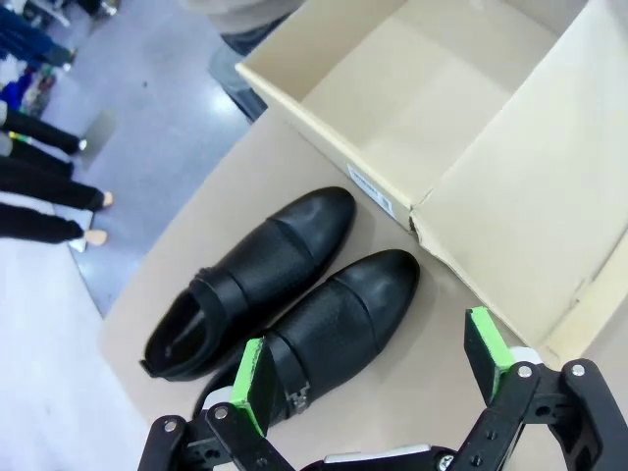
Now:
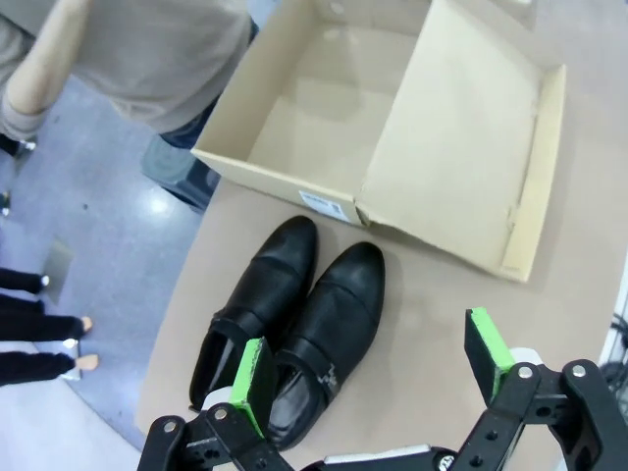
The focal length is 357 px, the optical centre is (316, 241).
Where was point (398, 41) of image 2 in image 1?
[533, 31]
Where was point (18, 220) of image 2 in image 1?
[76, 78]
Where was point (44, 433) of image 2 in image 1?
[32, 290]
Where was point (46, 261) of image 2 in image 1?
[90, 126]
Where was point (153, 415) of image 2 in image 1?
[114, 336]
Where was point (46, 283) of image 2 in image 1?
[83, 147]
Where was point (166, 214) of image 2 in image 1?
[221, 117]
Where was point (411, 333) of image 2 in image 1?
[412, 373]
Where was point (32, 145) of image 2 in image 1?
[113, 11]
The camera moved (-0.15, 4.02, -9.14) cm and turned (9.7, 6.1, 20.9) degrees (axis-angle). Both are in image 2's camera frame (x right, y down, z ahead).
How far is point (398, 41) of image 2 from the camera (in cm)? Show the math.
Match in image 1: (533, 31)
Lens distortion: too large to triangulate
Estimated depth ≈ 49.7 cm
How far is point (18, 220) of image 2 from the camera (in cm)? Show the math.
Match in image 1: (76, 78)
Lens distortion: too large to triangulate
Estimated depth ≈ 212.4 cm
